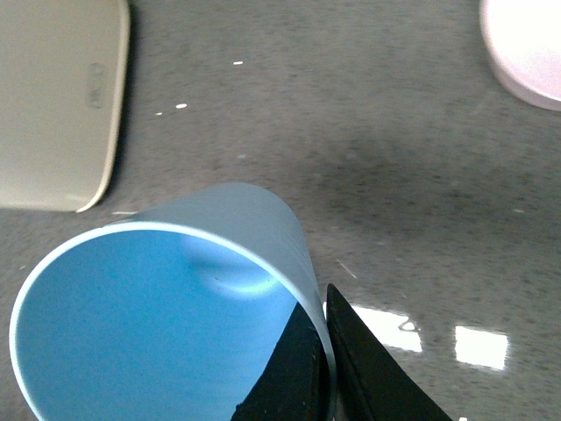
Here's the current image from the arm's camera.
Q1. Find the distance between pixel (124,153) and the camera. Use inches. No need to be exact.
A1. 14 in

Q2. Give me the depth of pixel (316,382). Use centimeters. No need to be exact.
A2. 6 cm

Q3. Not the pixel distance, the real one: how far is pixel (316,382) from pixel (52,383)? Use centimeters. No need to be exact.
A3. 7 cm

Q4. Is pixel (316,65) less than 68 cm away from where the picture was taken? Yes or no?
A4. Yes

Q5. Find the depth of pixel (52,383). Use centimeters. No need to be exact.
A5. 9 cm

